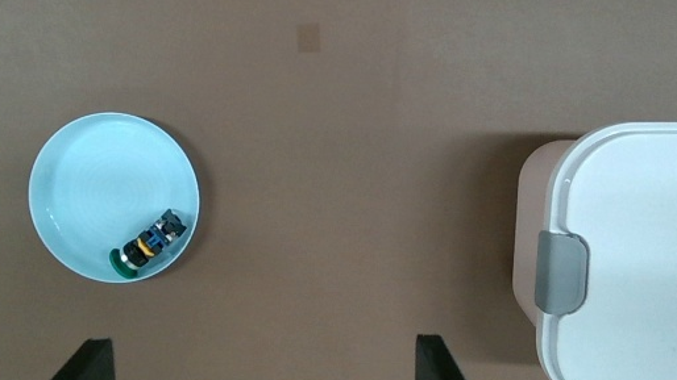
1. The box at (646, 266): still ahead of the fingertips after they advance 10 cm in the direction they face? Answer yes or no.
yes
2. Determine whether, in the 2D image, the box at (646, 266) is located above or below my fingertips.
In the 2D image, the box at (646, 266) is above the fingertips.
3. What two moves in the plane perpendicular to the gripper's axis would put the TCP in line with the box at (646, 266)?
Shift 28.3 cm right and 4.8 cm down.
